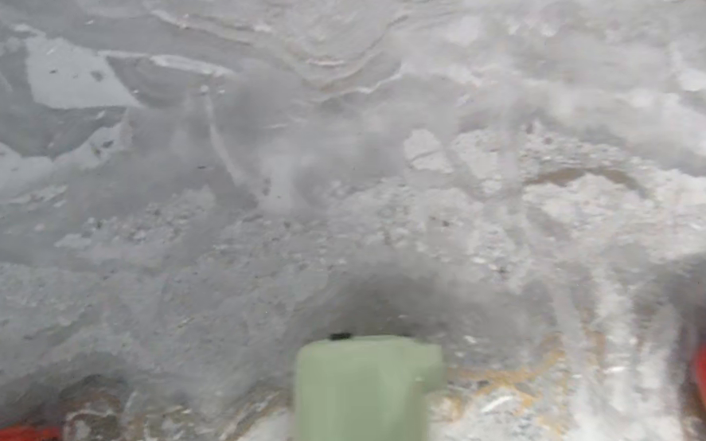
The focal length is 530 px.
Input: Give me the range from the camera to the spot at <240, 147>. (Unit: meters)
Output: 0.172 meters
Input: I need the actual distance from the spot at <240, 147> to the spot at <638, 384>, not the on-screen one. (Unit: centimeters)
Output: 13.9 centimeters
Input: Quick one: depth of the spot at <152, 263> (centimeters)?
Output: 17.1 centimeters
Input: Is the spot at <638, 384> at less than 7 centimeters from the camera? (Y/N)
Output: N
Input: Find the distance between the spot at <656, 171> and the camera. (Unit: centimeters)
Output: 15.6 centimeters
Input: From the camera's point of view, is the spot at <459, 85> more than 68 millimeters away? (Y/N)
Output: Y
